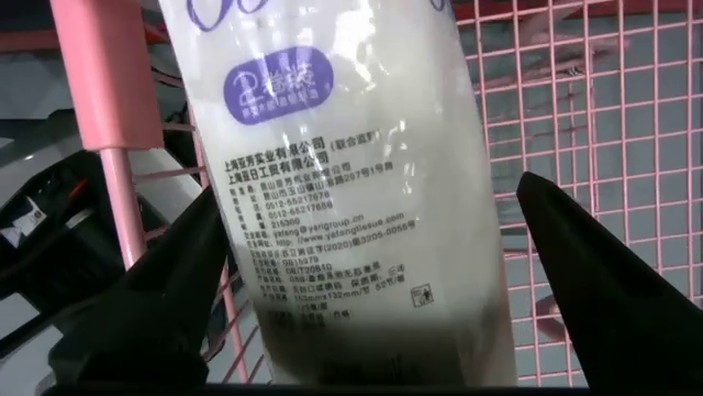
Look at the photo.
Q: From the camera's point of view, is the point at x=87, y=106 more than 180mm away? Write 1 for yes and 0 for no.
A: 0
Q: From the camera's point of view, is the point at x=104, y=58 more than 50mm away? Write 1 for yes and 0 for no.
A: 1
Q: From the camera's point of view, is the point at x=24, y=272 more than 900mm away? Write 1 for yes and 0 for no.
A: 0
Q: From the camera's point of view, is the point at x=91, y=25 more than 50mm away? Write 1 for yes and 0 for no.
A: 1
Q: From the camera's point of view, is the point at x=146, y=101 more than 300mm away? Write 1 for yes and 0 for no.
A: 0
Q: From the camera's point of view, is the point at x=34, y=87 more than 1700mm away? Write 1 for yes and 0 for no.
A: 0
